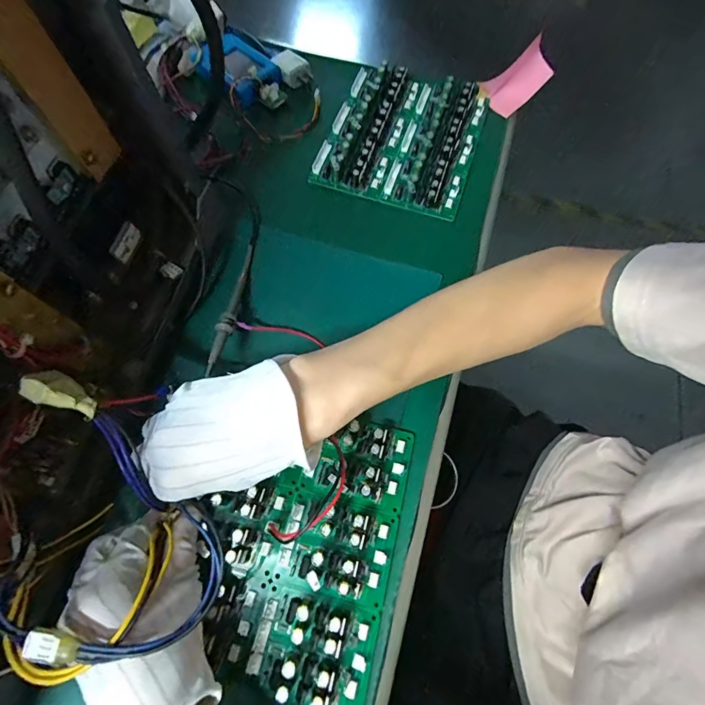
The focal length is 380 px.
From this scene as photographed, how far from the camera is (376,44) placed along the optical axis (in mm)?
2315

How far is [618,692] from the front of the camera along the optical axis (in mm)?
287

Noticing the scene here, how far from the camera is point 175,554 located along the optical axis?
0.879 ft

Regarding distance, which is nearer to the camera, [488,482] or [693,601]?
[693,601]

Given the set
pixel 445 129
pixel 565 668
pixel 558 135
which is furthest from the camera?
pixel 558 135

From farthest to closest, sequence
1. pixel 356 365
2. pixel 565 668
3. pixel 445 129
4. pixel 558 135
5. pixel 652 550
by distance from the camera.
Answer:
pixel 558 135 → pixel 445 129 → pixel 565 668 → pixel 652 550 → pixel 356 365

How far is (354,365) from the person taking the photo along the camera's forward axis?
252 millimetres

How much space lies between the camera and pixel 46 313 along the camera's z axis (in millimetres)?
275

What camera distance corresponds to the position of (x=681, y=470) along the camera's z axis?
0.298 meters

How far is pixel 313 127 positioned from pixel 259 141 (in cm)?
7.1

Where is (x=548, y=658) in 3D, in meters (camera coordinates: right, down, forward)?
(0.206, 0.322, 0.404)

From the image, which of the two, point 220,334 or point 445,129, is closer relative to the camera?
point 220,334

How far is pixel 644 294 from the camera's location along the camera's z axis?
9.66 inches

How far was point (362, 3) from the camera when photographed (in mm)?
2133

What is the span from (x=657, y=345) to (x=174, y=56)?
64.0cm

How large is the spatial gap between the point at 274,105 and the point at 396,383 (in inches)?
17.25

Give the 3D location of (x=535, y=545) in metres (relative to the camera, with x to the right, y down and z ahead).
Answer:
(0.208, 0.219, 0.436)

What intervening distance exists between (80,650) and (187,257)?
304mm

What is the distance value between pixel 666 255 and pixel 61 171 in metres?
0.412

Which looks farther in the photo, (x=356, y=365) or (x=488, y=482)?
(x=488, y=482)

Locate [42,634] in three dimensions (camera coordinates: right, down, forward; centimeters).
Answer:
(-16.5, 15.0, 20.5)

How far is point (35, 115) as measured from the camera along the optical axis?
0.793 ft

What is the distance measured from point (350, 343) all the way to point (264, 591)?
0.667ft
